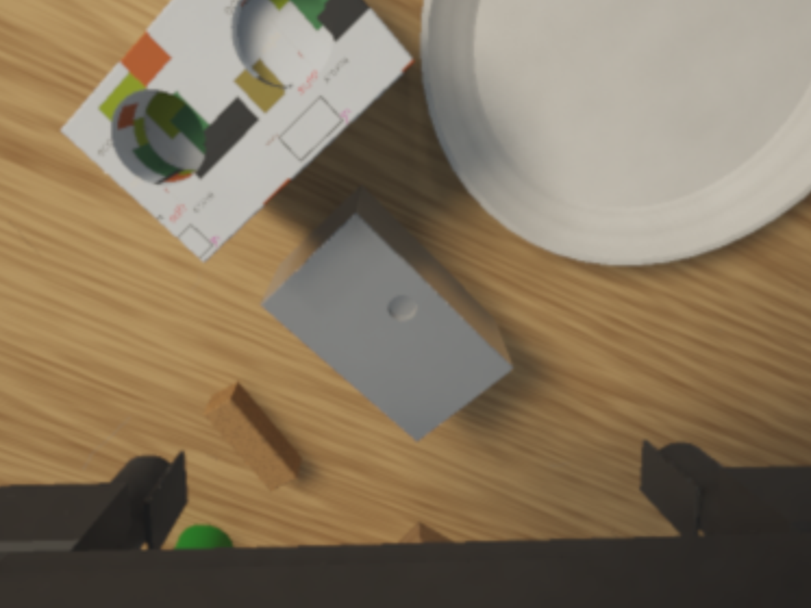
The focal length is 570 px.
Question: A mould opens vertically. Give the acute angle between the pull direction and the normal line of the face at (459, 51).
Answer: 31°.

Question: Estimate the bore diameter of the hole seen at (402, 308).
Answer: 1.1 cm.

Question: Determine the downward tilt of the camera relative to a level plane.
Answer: 65°.

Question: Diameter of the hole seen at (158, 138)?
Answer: 2.7 cm.

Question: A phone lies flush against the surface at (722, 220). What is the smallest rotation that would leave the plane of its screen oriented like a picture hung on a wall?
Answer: 55°.

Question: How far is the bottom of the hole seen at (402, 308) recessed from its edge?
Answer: 0.4 cm.

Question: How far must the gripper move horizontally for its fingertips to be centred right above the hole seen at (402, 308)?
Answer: 0.3 cm.

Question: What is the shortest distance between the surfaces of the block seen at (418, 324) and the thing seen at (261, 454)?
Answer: 6.0 cm.

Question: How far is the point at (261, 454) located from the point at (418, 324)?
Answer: 11.5 cm.

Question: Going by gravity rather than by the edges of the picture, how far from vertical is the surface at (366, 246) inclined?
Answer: 89°.

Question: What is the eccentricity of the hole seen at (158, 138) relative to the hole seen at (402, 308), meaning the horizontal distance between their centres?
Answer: 9.6 cm.

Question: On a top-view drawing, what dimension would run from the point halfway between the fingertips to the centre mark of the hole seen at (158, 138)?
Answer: 9.9 cm.

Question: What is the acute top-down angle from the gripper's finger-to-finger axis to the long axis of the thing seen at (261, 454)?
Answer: 59°.

